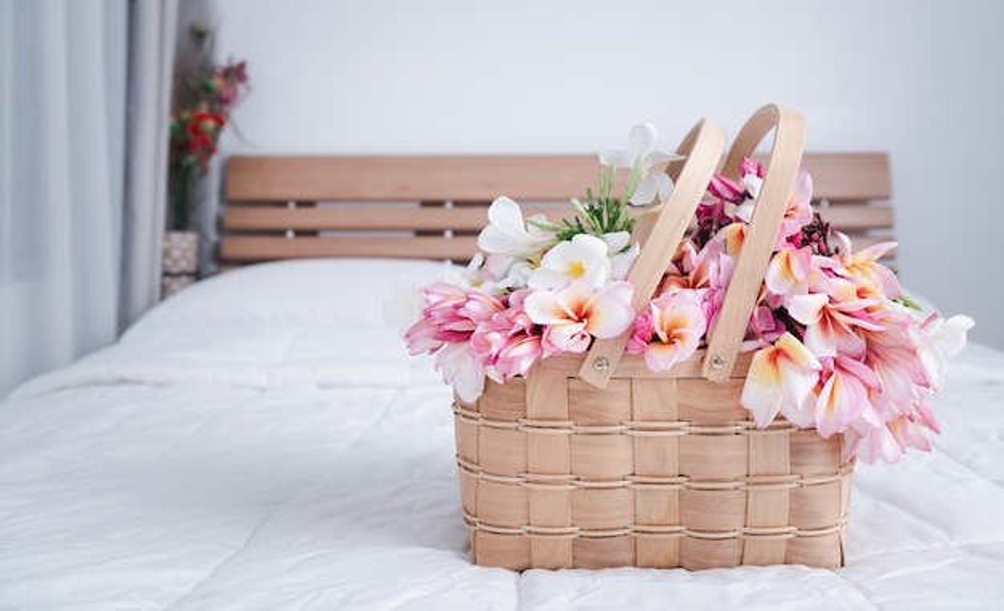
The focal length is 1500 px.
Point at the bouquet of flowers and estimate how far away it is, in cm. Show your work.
Position in the image: (789, 331)
Edge pixels: (424, 287), (958, 350)
Apparent span = sqrt((958 - 424)^2 + (350 - 287)^2) = 538 px
Physical span ≈ 40.5 cm
Distance from the camera = focal length * physical span / apparent span = 1500 * 40.5 / 538 = 112.9 cm
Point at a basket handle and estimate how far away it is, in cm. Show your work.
Position in the image: (757, 230)
Edge pixels: (719, 380), (783, 108)
Apparent span = sqrt((783 - 719)^2 + (380 - 108)^2) = 279 px
Physical span ≈ 21.1 cm
Distance from the camera = focal length * physical span / apparent span = 1500 * 21.1 / 279 = 113.4 cm
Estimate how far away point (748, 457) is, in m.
1.138
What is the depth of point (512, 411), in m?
1.148
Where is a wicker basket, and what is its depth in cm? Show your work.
Position in the image: (656, 430)
Edge pixels: (570, 565), (801, 119)
Apparent span = sqrt((801 - 570)^2 + (565 - 119)^2) = 502 px
Physical span ≈ 38.3 cm
Distance from the camera = focal length * physical span / apparent span = 1500 * 38.3 / 502 = 114.4 cm
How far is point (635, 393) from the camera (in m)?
1.135
